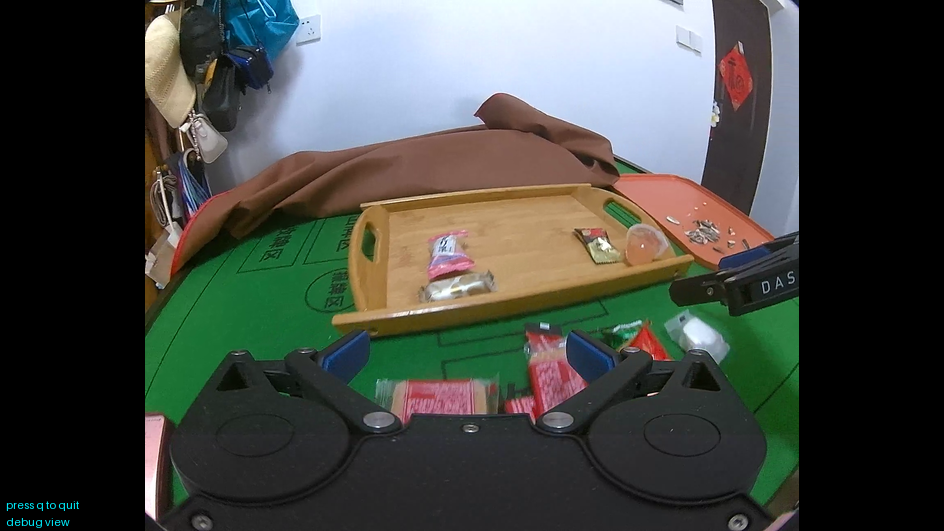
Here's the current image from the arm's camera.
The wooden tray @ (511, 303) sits 25 cm from the camera.
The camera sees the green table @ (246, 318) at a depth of 26 cm.
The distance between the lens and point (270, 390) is 6 cm.
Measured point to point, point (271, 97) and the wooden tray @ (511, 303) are 103 cm apart.
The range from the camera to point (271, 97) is 75 cm.
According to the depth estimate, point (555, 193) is 48 cm from the camera.
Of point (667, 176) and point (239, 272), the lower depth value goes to point (239, 272).
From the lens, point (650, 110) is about 98 cm away.
